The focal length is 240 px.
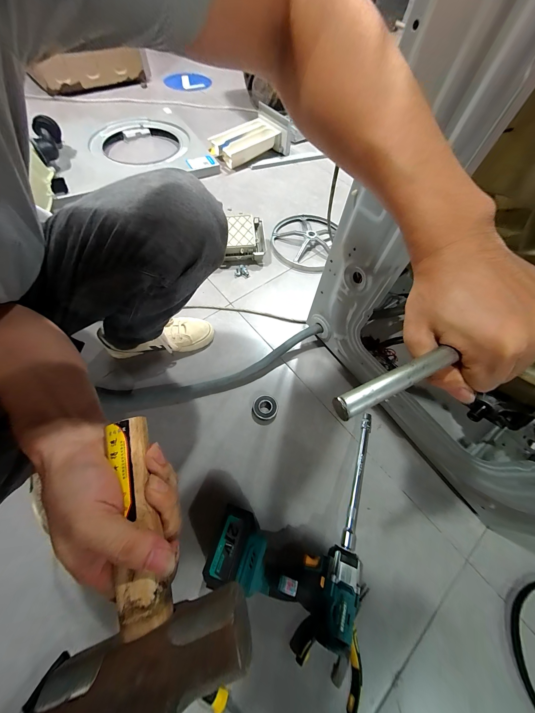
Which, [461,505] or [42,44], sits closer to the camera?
[42,44]

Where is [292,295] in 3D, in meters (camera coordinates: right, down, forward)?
(0.078, -0.194, 0.754)

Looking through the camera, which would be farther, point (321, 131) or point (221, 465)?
point (221, 465)

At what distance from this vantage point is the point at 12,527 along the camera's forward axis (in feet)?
1.48

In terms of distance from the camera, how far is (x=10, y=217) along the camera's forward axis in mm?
219

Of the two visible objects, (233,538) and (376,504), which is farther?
(376,504)

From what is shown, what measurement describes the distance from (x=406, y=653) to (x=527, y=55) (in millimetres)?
765

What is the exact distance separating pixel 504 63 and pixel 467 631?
74.8cm

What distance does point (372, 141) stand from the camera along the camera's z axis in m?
0.17

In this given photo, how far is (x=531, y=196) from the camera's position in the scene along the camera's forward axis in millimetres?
246

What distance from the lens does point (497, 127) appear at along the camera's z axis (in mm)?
208

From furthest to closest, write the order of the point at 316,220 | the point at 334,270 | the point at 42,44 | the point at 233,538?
the point at 316,220, the point at 334,270, the point at 233,538, the point at 42,44

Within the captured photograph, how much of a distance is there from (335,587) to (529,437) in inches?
21.50

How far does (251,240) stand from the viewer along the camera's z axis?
0.75 metres

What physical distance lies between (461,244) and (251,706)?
0.69 metres

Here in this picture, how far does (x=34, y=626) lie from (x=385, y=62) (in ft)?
2.61

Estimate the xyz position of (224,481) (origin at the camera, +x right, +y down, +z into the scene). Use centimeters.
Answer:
(-9.1, 26.6, 50.7)

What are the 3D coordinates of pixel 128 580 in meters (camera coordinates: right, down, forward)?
(-0.087, 0.139, 0.148)

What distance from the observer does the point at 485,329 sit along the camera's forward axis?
0.14 m

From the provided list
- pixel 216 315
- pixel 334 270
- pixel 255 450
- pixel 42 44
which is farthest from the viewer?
pixel 216 315

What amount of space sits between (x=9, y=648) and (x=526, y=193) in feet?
3.04

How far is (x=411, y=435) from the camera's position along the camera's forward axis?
20.73 inches

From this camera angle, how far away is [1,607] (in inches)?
15.40
